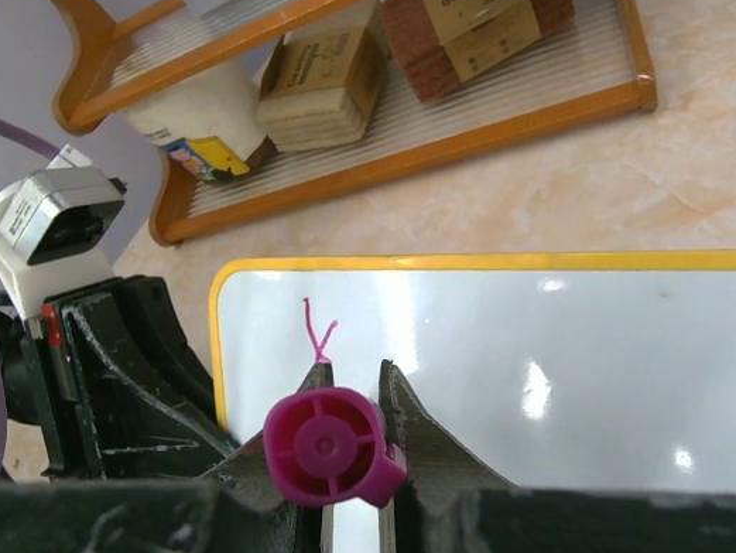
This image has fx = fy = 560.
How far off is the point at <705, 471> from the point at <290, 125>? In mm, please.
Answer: 462 mm
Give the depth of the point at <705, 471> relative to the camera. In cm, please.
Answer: 16.1 cm
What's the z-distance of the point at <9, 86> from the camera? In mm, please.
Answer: 579 mm
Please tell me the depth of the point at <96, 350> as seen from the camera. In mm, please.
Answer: 257 mm
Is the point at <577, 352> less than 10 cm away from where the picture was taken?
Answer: No
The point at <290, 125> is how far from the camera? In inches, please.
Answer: 21.1 in
